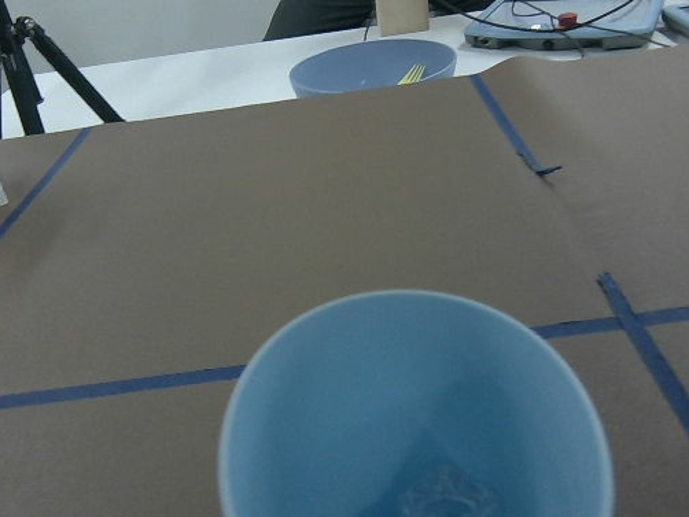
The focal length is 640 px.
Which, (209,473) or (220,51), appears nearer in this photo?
(209,473)

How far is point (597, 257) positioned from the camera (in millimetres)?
371

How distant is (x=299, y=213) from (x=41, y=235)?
7.55 inches

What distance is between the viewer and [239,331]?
1.170ft

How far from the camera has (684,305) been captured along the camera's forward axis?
0.33 m

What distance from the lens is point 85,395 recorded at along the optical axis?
1.083 feet

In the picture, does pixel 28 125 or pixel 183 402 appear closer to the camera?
pixel 183 402

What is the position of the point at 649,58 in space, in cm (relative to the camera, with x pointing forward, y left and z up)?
(62.2, -30.3, 19.9)

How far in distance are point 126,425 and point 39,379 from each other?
70mm

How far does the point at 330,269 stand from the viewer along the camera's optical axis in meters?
0.39

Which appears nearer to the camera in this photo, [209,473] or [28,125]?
[209,473]

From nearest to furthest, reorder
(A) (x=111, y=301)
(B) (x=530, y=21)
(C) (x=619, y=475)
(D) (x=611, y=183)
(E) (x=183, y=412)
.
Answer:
(C) (x=619, y=475) → (E) (x=183, y=412) → (A) (x=111, y=301) → (D) (x=611, y=183) → (B) (x=530, y=21)

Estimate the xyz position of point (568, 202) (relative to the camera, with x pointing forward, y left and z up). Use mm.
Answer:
(424, -151, 38)

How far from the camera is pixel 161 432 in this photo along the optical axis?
30.3 centimetres

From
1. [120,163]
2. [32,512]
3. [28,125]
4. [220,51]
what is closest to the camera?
[32,512]

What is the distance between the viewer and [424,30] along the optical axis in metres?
1.05

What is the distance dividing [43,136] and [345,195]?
356 millimetres

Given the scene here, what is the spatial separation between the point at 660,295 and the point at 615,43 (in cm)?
68.9

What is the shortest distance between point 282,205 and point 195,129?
18.9cm

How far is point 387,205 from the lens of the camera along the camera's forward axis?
449mm

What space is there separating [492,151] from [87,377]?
33.1cm

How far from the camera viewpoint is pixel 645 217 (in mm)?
398

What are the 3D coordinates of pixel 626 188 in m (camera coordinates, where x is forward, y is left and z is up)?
(0.428, -0.192, 0.048)
